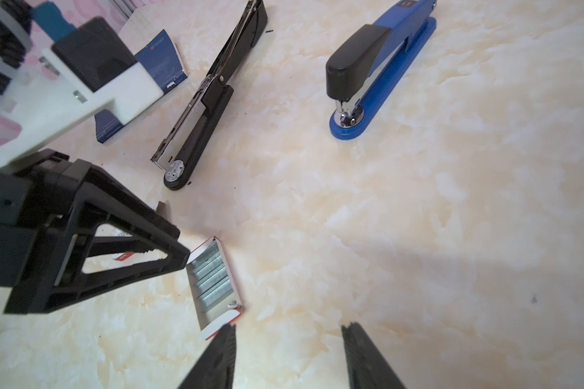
Moving the blue stapler over to the small white red-labelled box @ (x=210, y=279) requires a horizontal shift in the frame to the left.
Sliding the small white red-labelled box @ (x=210, y=279) over to the blue stapler would move it in the image in this vertical direction: up.
